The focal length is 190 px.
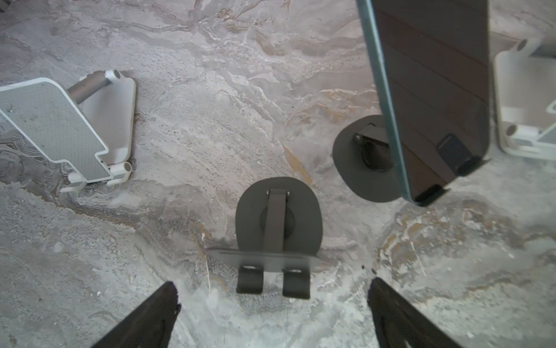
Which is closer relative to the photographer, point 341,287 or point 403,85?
point 403,85

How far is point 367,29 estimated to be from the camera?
92mm

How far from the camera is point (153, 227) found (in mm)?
200

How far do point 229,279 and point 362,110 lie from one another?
0.208m

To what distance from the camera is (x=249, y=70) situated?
0.792 ft

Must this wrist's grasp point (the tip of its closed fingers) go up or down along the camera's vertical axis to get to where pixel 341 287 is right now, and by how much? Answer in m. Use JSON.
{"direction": "down", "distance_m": 0.035}

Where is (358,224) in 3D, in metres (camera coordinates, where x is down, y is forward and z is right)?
(0.039, 0.179, 0.080)

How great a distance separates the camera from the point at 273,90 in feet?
0.752

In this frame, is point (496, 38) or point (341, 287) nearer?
point (341, 287)

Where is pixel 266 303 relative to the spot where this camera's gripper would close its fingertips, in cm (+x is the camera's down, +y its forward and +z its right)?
(5.0, 7.6, -0.4)

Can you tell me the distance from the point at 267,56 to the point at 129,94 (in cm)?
17.7

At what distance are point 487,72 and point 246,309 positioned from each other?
0.756 feet

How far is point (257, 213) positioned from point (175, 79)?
0.645ft

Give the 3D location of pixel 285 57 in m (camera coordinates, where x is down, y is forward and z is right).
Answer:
(-0.141, 0.240, 0.017)

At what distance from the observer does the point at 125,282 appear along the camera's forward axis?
0.188 m

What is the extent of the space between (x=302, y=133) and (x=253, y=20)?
174mm

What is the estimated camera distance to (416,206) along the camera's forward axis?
0.178 m

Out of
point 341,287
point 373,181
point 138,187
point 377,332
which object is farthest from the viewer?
point 138,187

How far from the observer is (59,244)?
207 mm

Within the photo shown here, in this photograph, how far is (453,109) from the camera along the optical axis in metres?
0.117

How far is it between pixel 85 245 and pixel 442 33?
33.0cm

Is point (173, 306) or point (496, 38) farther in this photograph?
point (496, 38)

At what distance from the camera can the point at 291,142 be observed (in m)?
0.209

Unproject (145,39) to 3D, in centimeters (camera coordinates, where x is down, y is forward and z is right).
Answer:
(-18.6, 27.7, -18.0)

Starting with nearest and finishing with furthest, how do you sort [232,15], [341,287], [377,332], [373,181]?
[377,332] < [341,287] < [373,181] < [232,15]

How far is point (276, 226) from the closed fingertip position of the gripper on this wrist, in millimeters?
67

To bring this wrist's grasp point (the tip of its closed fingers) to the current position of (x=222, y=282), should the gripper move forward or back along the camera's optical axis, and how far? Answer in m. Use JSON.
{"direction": "forward", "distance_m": 0.085}
